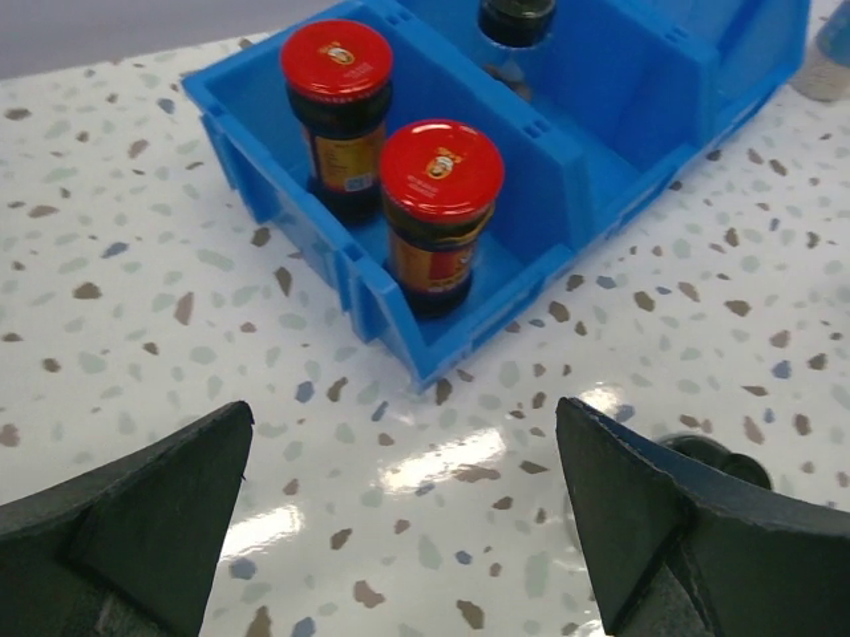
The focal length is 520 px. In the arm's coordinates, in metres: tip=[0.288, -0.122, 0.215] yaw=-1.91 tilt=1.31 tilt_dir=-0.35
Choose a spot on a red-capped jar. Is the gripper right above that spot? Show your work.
Red-capped jar: at (441, 166)
Going straight down, the gripper lands at: (404, 506)
Gap right in the picture ≈ 0.016 m
Gap up in the picture ≈ 0.150 m
Picture right, in the arm's axes = (cos(yaw), sin(yaw)) = (cos(-1.91), sin(-1.91)) = (-0.333, -0.943)
Picture up, in the arm's axes = (-sin(yaw), cos(yaw)) = (0.943, -0.333)
Move = gap right × picture right + gap up × picture up = 0.016 × (-0.333, -0.943) + 0.150 × (0.943, -0.333) = (0.136, -0.065) m
Goal = tip + move = (0.288, -0.122) + (0.136, -0.065) = (0.424, -0.187) m
Length of the move = √(0.136² + (-0.065)²) = 0.151 m
Lined up (within 0.02 m)? 0.151 ≥ 0.02, so no
